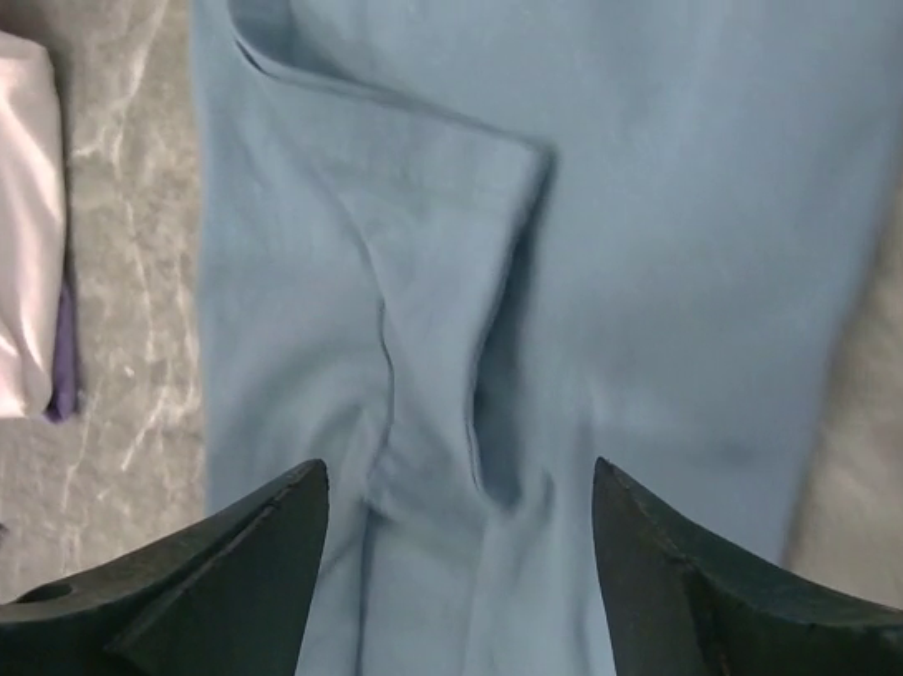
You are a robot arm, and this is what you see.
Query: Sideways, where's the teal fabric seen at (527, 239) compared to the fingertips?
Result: right: 2.0 centimetres
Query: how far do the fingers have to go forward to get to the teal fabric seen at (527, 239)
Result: 9.1 centimetres
